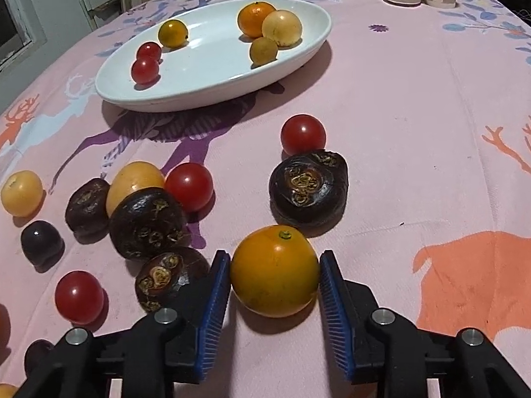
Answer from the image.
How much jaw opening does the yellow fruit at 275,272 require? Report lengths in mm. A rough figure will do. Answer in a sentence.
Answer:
My estimate is 36 mm.
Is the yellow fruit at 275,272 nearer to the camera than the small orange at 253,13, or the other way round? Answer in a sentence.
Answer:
The yellow fruit is the nearer one.
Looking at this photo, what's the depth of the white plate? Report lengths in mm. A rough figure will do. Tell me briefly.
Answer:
290 mm from the camera.
